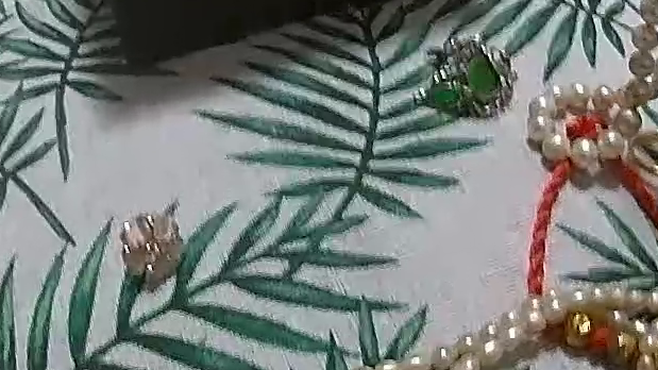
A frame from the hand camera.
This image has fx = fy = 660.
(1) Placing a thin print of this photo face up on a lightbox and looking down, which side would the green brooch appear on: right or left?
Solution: right
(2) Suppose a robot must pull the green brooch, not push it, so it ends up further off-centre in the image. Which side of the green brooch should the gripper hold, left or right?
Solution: right
